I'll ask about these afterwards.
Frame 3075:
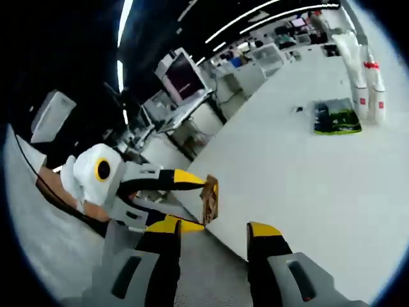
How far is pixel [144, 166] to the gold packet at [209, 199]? approximately 0.109 m
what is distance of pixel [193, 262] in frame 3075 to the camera approximately 0.190 m
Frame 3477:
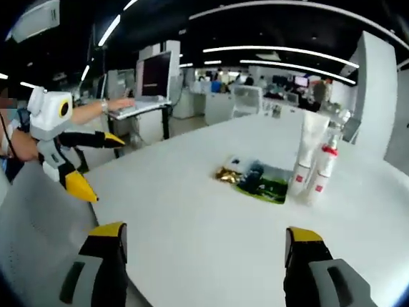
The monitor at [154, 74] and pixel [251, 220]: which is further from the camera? the monitor at [154, 74]
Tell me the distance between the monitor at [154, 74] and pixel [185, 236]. approximately 0.687 m
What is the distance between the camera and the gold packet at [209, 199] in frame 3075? approximately 0.152 m
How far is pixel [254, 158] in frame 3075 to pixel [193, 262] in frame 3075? approximately 0.250 m
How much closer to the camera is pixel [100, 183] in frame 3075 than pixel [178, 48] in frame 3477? 3.665 m
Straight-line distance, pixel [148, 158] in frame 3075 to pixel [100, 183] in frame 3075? approximately 1.541 m
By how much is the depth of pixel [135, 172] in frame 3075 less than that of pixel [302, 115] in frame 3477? 1.696 m
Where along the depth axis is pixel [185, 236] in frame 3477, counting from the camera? approximately 0.214 m
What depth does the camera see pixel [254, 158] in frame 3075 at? approximately 0.293 m
